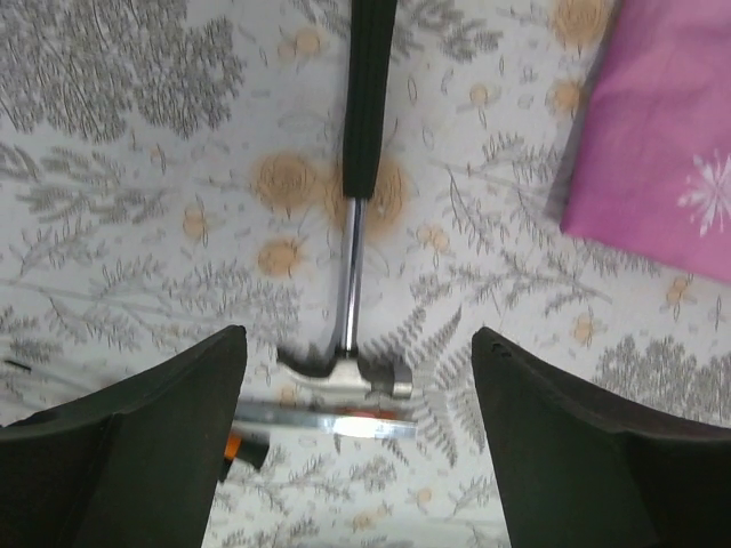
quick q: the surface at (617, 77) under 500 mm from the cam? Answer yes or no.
Yes
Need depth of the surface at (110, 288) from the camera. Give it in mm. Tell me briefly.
226 mm.
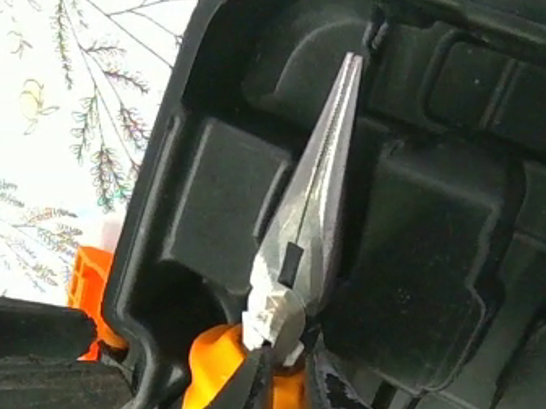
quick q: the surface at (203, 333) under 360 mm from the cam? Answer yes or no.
Yes
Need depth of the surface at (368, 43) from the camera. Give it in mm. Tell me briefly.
153 mm.
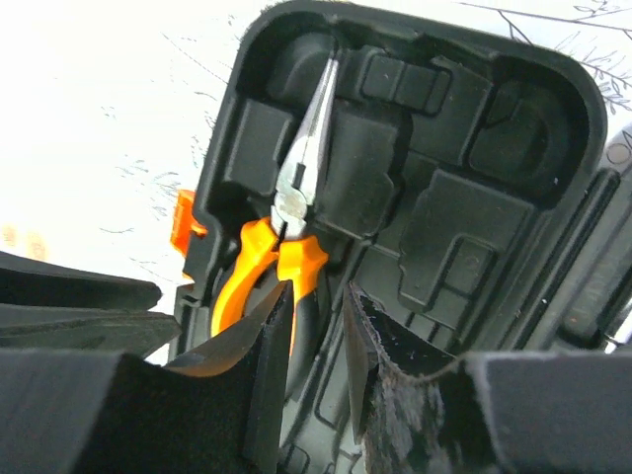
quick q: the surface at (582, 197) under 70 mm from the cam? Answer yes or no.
No
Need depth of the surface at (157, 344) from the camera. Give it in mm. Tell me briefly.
186 mm.
